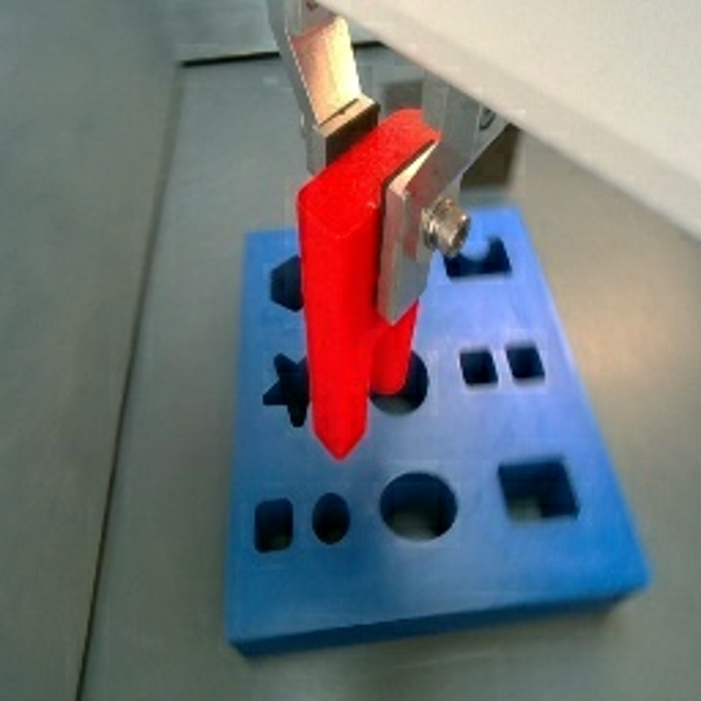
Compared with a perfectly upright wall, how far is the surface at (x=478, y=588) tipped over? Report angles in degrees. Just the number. 89
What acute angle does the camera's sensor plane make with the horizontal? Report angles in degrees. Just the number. 36
